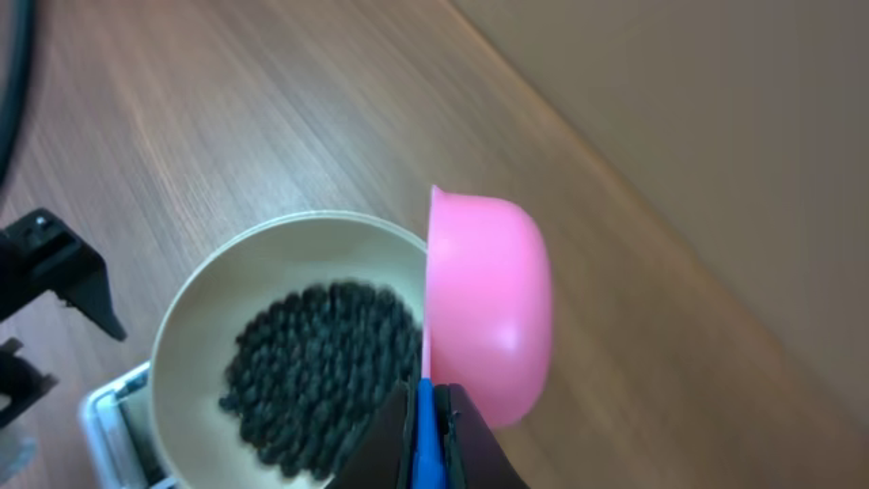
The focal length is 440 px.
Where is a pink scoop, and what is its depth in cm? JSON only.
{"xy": [486, 269], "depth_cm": 12.3}
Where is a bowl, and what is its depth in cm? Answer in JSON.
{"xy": [308, 249], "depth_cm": 27.8}
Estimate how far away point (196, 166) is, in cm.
38.4
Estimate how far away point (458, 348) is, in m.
0.116
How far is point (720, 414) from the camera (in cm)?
34.0
